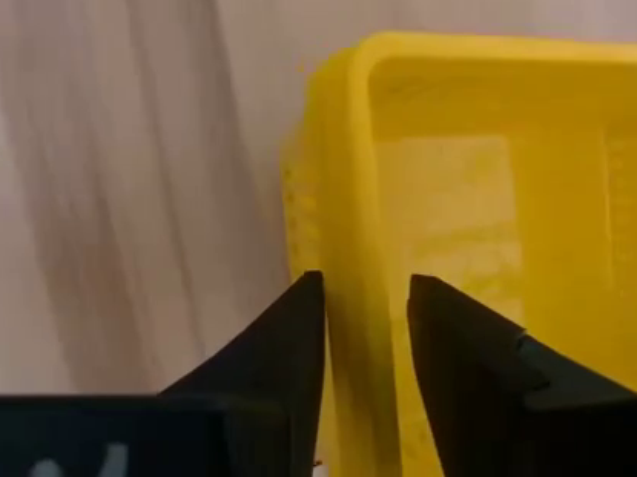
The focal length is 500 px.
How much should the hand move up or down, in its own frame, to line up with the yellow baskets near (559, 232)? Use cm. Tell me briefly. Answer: Move the gripper 3.0 cm down.
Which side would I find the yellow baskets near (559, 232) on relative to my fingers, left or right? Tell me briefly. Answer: Right, judging by the image.
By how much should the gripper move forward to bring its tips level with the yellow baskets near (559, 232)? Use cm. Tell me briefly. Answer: About 9.8 cm.
